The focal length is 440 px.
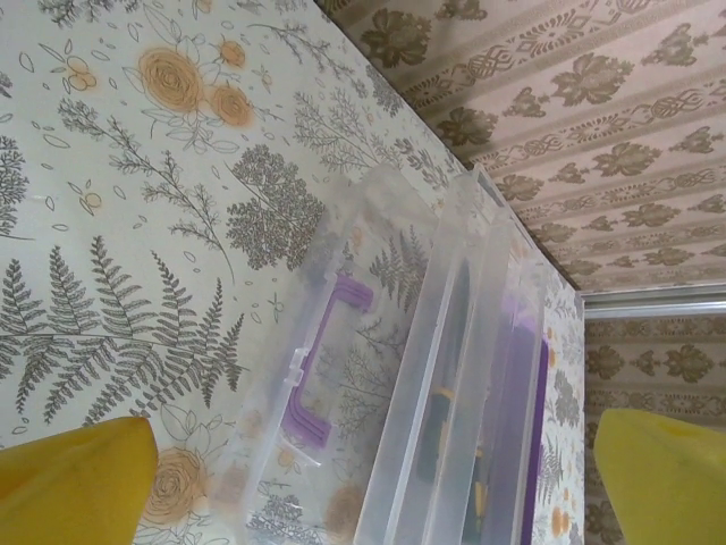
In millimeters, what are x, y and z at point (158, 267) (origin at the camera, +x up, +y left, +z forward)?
(3, 119, 251)

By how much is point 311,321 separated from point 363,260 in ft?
0.266

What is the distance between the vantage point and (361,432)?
36.0 centimetres

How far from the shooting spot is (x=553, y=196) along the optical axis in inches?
24.47

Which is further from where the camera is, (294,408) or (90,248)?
(294,408)

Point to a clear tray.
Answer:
(454, 375)

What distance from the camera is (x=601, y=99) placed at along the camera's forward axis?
452mm

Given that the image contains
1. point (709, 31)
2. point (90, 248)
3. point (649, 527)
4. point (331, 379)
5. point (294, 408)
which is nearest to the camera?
point (649, 527)

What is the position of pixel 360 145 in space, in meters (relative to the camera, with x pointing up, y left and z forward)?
(0.115, 0.006, 0.401)

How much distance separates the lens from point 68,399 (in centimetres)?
21.1

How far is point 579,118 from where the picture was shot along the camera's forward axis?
1.580ft

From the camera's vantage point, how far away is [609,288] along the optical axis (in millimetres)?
861

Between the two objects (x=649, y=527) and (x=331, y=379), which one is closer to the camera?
(x=649, y=527)

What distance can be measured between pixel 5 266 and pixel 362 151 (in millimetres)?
281

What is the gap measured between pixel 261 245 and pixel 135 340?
103mm

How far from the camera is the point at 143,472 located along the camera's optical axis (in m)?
0.091

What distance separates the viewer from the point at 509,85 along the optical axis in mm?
456

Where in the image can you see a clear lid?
(323, 363)

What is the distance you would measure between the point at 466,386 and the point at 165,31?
0.289 metres
